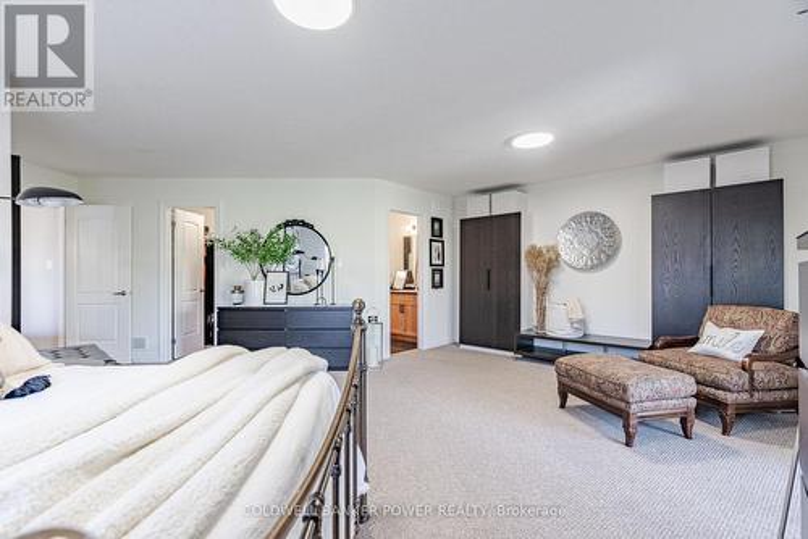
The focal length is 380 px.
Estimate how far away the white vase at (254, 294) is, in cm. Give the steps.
Opposite edges: (254, 279), (254, 306)
True size ~ 32.6 cm
Size in the image = 306 - 279 = 27 px
Distance from the camera = focal length * true size / size in the image = 380 * 32.6 / 27 = 458.8 cm
